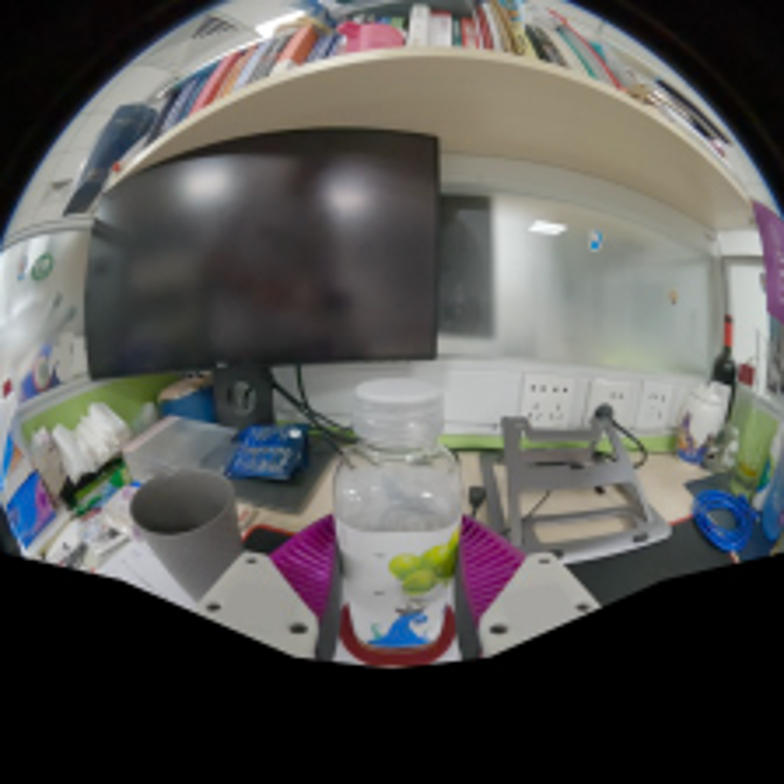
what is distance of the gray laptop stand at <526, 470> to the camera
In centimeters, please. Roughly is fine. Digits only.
32
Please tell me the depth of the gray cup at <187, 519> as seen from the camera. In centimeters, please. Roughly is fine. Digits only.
19
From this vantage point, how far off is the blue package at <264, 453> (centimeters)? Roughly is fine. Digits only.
37
